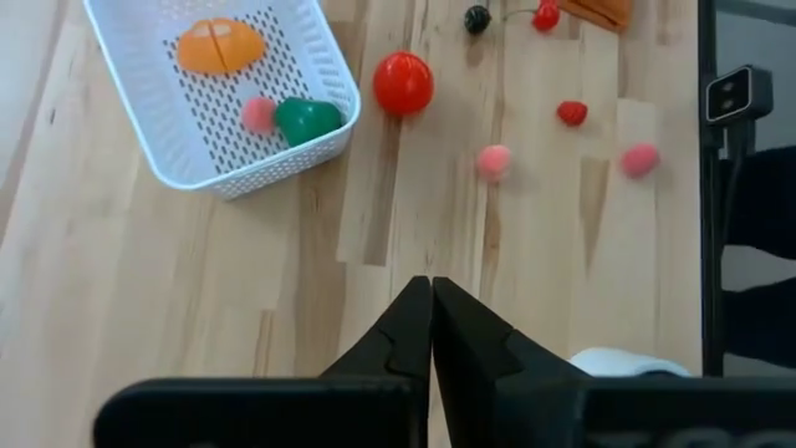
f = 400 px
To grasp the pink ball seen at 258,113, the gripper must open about 2.6 centimetres.
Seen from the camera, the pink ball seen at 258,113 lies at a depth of 33.7 centimetres.
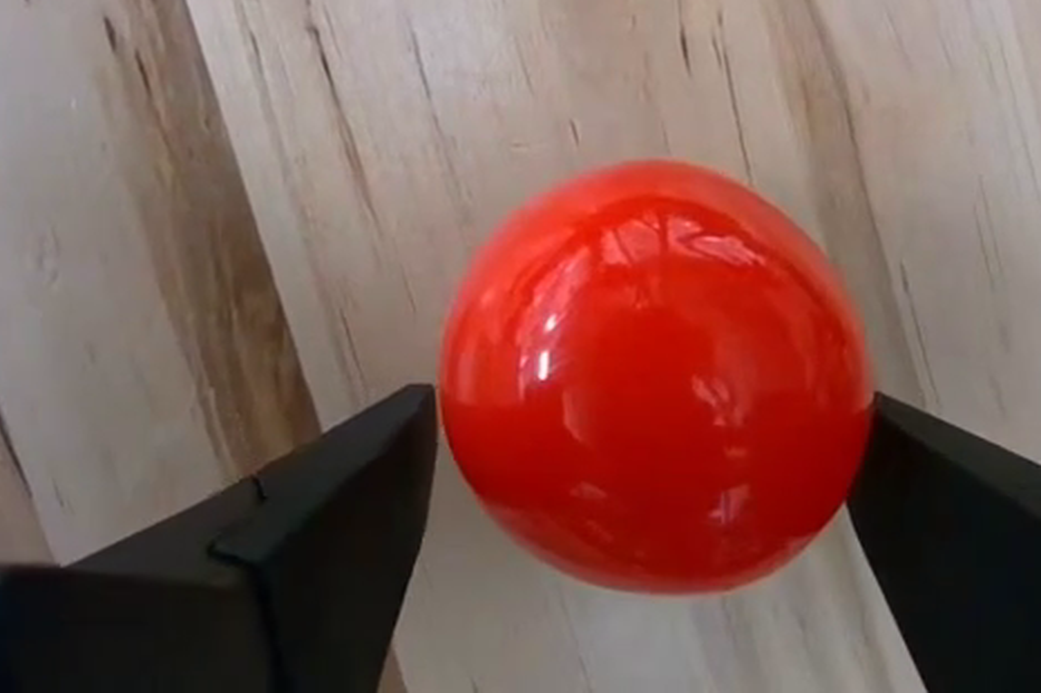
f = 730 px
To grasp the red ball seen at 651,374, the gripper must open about 5.4 centimetres.
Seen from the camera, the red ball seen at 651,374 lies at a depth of 7.8 centimetres.
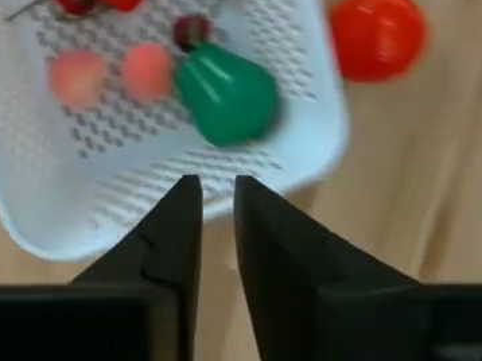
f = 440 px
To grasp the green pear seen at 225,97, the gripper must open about 6.0 centimetres.
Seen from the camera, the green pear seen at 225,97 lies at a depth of 22.2 centimetres.
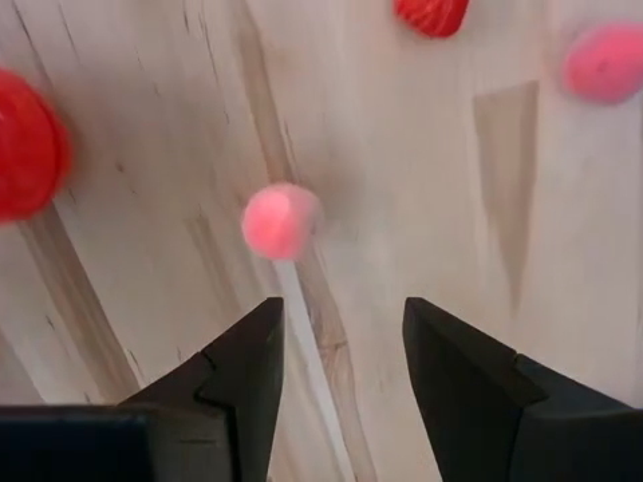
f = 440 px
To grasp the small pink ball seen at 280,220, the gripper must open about 2.9 centimetres.
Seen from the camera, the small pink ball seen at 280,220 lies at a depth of 16.7 centimetres.
